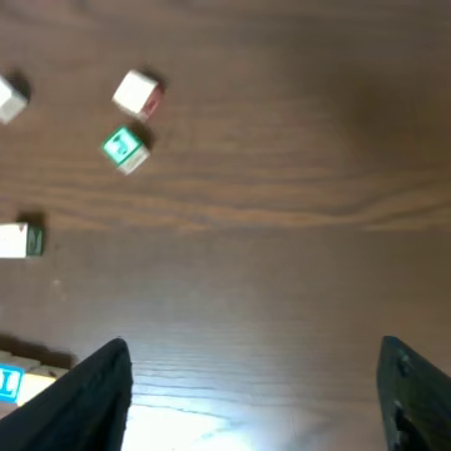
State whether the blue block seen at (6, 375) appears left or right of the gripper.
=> I'm going with left.
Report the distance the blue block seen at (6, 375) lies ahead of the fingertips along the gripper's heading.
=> Something like 0.197m.
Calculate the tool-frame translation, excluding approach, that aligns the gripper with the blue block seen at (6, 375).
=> It's 0.215m left and 0.200m down.
